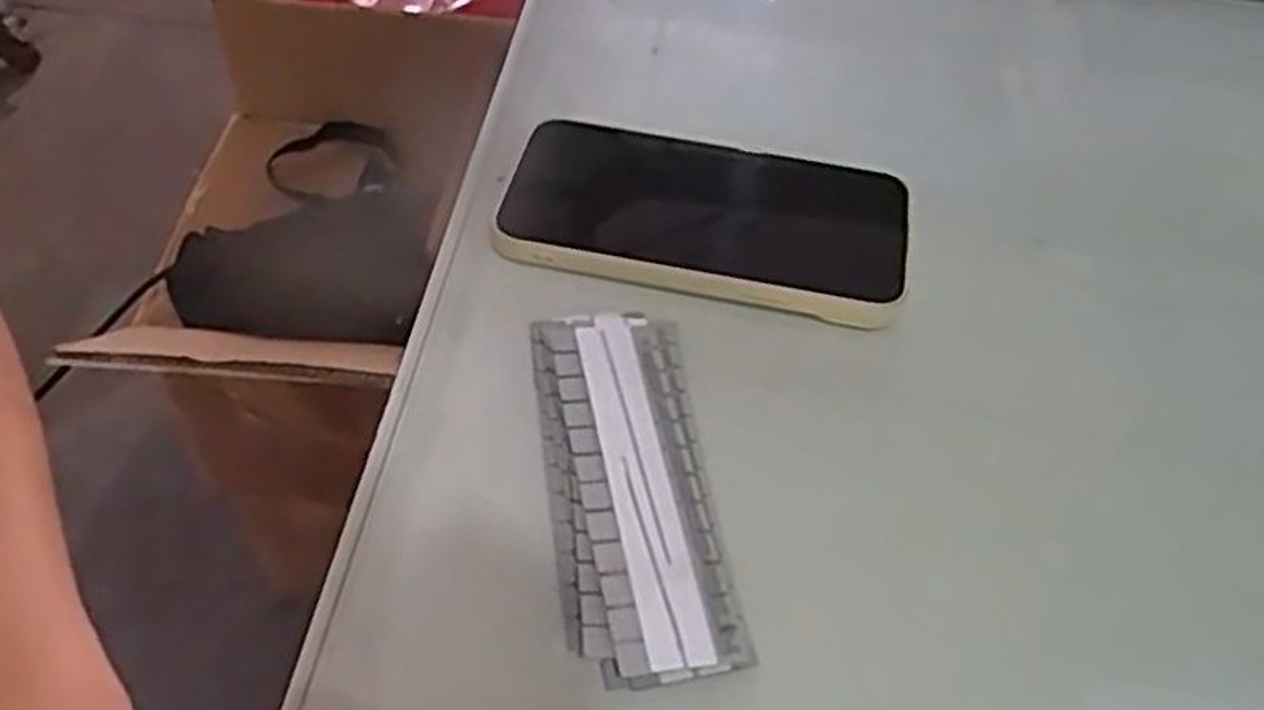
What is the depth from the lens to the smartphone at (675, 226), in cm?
40.4
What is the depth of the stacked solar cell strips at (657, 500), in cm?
32.9
